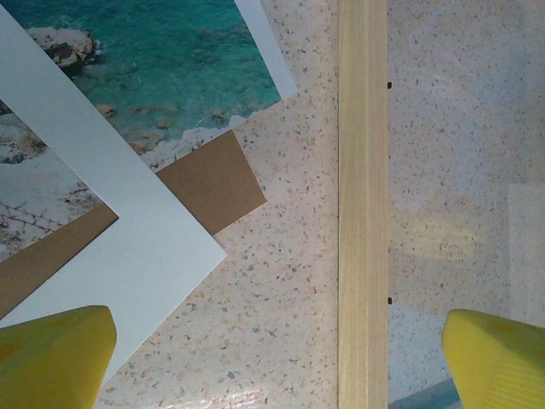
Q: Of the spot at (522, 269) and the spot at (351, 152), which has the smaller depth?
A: spot at (351, 152)
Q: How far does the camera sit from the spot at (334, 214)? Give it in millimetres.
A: 215
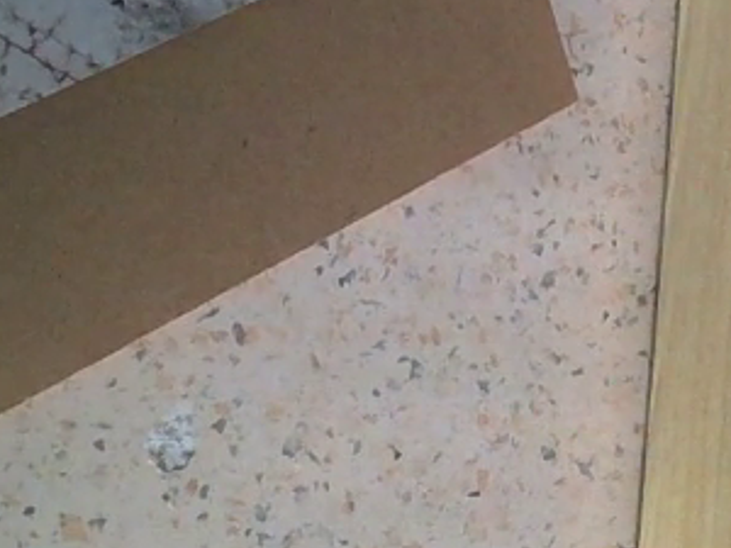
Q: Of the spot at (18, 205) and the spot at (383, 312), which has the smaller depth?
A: spot at (18, 205)
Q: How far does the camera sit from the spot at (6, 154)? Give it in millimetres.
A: 130
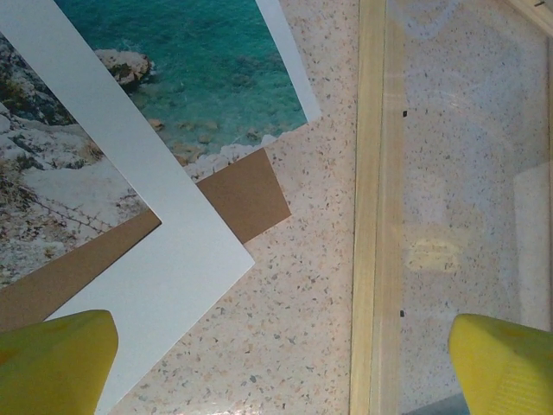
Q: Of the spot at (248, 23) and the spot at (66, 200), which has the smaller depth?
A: spot at (66, 200)
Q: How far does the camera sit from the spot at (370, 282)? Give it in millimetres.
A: 239
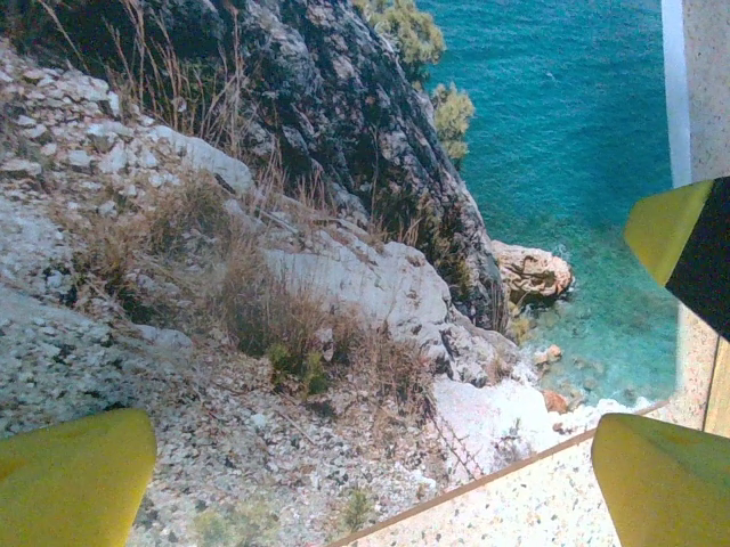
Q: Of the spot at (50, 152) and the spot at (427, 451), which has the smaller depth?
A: spot at (50, 152)
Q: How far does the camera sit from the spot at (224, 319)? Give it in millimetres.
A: 101
